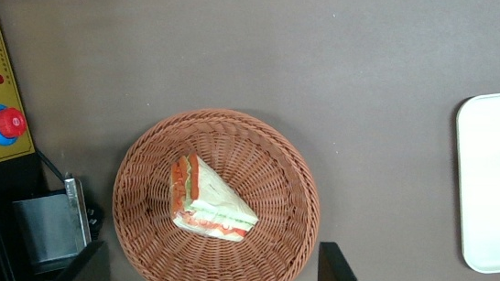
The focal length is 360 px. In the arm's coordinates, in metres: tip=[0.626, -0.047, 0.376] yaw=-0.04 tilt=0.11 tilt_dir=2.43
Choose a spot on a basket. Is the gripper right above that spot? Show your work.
Basket: at (145, 211)
Spot straight below the gripper: (254, 144)
Gap right in the image ≈ -0.170 m
Gap up in the image ≈ -0.105 m
Image right, in the arm's axes = (cos(yaw), sin(yaw)) = (cos(-0.04), sin(-0.04)) = (0.999, -0.040)
Image up, in the arm's axes = (-sin(yaw), cos(yaw)) = (0.040, 0.999)
Move = gap right × image right + gap up × image up = -0.170 × (0.999, -0.040) + (-0.105) × (0.040, 0.999) = (-0.174, -0.098) m
Goal = tip + move = (0.626, -0.047) + (-0.174, -0.098) = (0.452, -0.145) m
Distance to move = √((-0.174)² + (-0.098)²) = 0.200 m
Lined up (within 0.02 m)? 0.200 ≥ 0.02, so no
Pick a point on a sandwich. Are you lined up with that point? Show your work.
Sandwich: at (209, 201)
Spot straight below the gripper: (254, 144)
Gap right in the image ≈ -0.051 m
Gap up in the image ≈ -0.056 m
Image right, in the arm's axes = (cos(yaw), sin(yaw)) = (cos(-0.04), sin(-0.04)) = (0.999, -0.040)
Image up, in the arm's axes = (-sin(yaw), cos(yaw)) = (0.040, 0.999)
Move = gap right × image right + gap up × image up = -0.051 × (0.999, -0.040) + (-0.056) × (0.040, 0.999) = (-0.053, -0.054) m
Goal = tip + move = (0.626, -0.047) + (-0.053, -0.054) = (0.573, -0.101) m
Distance to move = √((-0.053)² + (-0.054)²) = 0.076 m
Lined up (within 0.02 m)? 0.076 ≥ 0.02, so no
